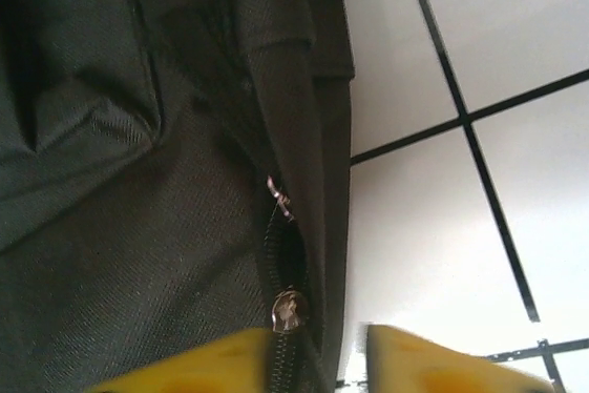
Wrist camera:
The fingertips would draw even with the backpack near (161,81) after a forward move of 5.5 cm.
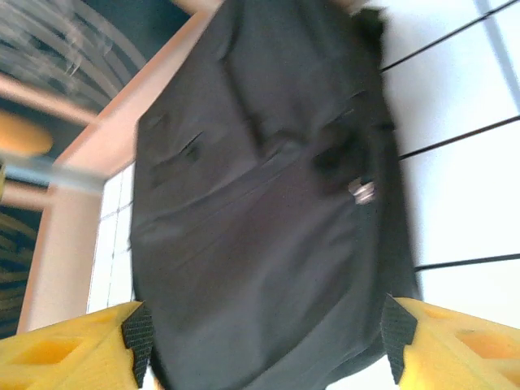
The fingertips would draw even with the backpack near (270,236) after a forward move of 14.3 cm.
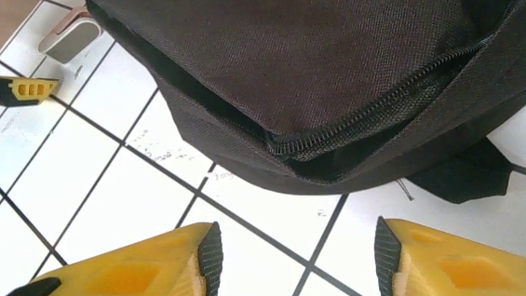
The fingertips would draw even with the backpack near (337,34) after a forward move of 8.4 cm.
